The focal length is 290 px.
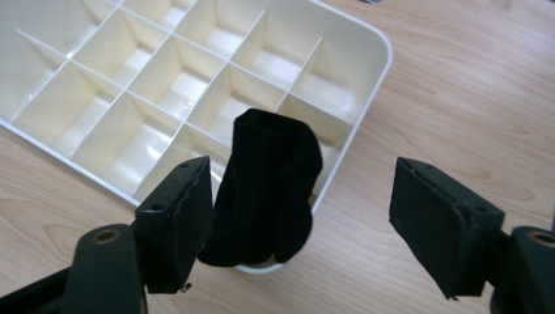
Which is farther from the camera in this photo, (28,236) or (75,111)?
(75,111)

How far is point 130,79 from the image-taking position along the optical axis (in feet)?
0.926

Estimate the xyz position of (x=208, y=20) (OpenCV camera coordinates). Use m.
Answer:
(-0.069, -0.137, 0.285)

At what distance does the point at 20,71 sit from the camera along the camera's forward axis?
0.841 feet

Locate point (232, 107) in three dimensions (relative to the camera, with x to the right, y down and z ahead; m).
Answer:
(-0.043, -0.047, 0.274)

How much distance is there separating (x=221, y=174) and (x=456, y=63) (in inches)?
10.62

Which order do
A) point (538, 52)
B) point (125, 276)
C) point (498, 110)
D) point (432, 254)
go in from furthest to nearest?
point (538, 52) > point (498, 110) > point (432, 254) > point (125, 276)

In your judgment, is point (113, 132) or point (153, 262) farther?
point (113, 132)

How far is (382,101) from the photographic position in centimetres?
28.4

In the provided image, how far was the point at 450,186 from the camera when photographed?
76mm

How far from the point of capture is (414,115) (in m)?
0.280

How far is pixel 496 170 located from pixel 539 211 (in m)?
0.049

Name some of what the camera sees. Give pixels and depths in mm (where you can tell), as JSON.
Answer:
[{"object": "black sock", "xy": [265, 190]}, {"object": "white divided organizer", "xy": [164, 84], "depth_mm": 269}]

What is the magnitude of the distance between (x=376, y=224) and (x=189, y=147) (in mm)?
177

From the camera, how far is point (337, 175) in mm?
260

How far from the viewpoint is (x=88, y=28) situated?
295 millimetres

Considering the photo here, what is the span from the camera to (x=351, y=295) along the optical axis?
232 millimetres

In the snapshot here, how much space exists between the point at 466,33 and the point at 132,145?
0.369 meters
